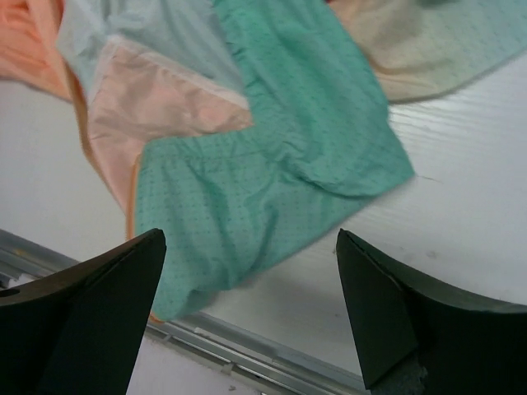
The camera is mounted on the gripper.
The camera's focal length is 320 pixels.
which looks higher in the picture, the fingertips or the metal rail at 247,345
The fingertips.

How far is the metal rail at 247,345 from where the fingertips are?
Approximately 15.7 cm.

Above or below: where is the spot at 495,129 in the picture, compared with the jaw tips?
Above.

